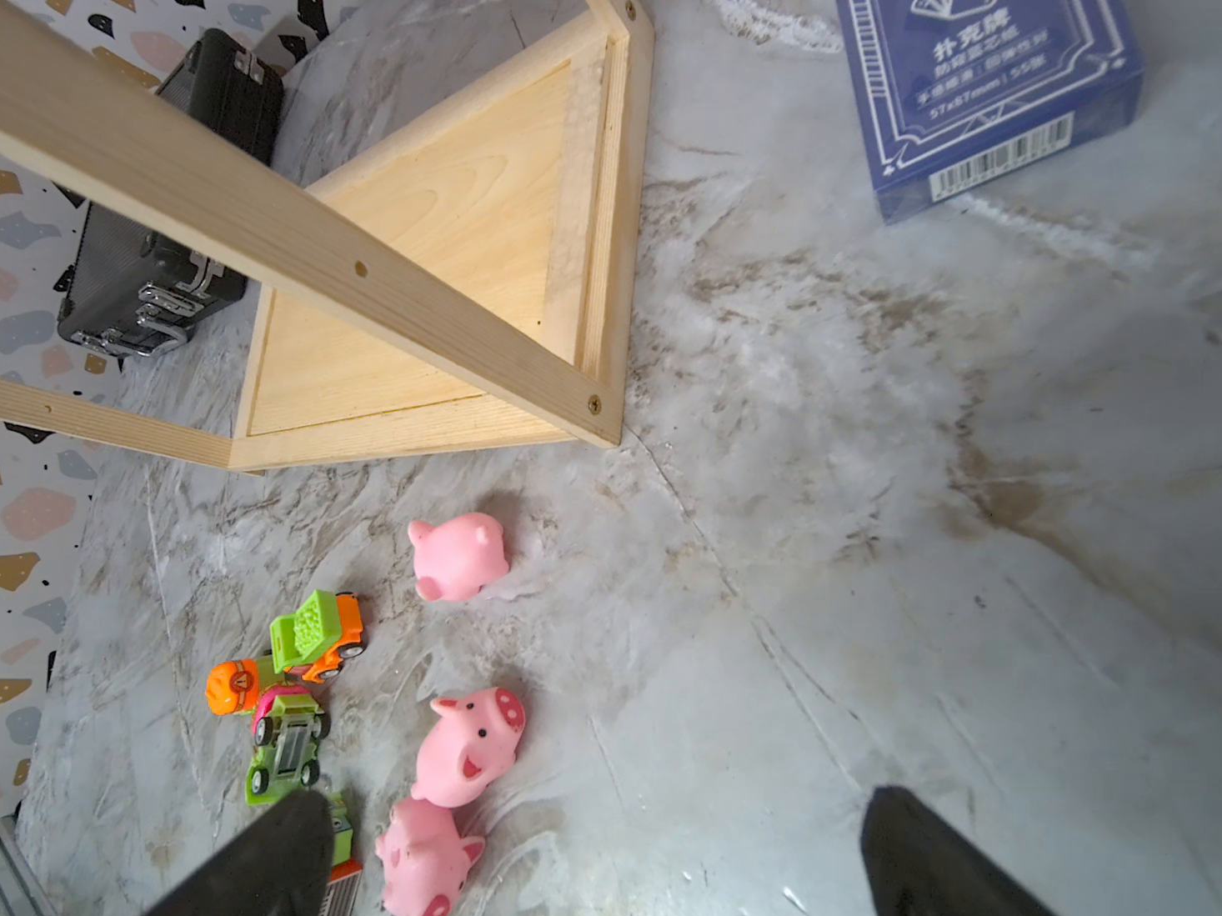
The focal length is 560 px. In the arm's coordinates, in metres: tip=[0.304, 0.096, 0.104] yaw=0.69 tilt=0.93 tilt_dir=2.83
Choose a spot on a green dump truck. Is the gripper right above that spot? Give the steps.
Green dump truck: at (316, 638)
Where the gripper would land: (780, 754)
Gap right in the picture: about -0.211 m
Gap up in the picture: about 0.034 m
Picture right, in the arm's axes = (cos(yaw), sin(yaw)) = (cos(0.69), sin(0.69)) = (0.771, 0.637)
Picture up, in the arm's axes = (-sin(yaw), cos(yaw)) = (-0.637, 0.771)
Move = gap right * picture right + gap up * picture up = -0.211 * (0.771, 0.637) + 0.034 * (-0.637, 0.771) = (-0.184, -0.108) m
Goal = tip + move = (0.304, 0.096) + (-0.184, -0.108) = (0.120, -0.012) m
Length of the move = sqrt((-0.184)^2 + (-0.108)^2) = 0.213 m
Lined up (within 0.02 m)? 0.213 >= 0.02, so no
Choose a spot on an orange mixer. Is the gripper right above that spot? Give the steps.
Orange mixer: at (234, 690)
Where the gripper would land: (780, 754)
Gap right in the picture: about -0.274 m
Gap up in the picture: about 0.010 m
Picture right, in the arm's axes = (cos(yaw), sin(yaw)) = (cos(0.69), sin(0.69)) = (0.771, 0.637)
Picture up, in the arm's axes = (-sin(yaw), cos(yaw)) = (-0.637, 0.771)
Move = gap right * picture right + gap up * picture up = -0.274 * (0.771, 0.637) + 0.010 * (-0.637, 0.771) = (-0.218, -0.167) m
Goal = tip + move = (0.304, 0.096) + (-0.218, -0.167) = (0.086, -0.071) m
Length of the move = sqrt((-0.218)^2 + (-0.167)^2) = 0.275 m
Lined up (within 0.02 m)? 0.275 >= 0.02, so no
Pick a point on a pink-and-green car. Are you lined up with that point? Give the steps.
Pink-and-green car: at (283, 747)
Where the gripper would land: (780, 754)
Gap right in the picture: about -0.244 m
Gap up in the picture: about -0.014 m
Picture right, in the arm's axes = (cos(yaw), sin(yaw)) = (cos(0.69), sin(0.69)) = (0.771, 0.637)
Picture up, in the arm's axes = (-sin(yaw), cos(yaw)) = (-0.637, 0.771)
Move = gap right * picture right + gap up * picture up = -0.244 * (0.771, 0.637) + (-0.014) * (-0.637, 0.771) = (-0.179, -0.166) m
Goal = tip + move = (0.304, 0.096) + (-0.179, -0.166) = (0.125, -0.070) m
Length of the move = sqrt((-0.179)^2 + (-0.166)^2) = 0.244 m
Lined up (within 0.02 m)? 0.244 >= 0.02, so no
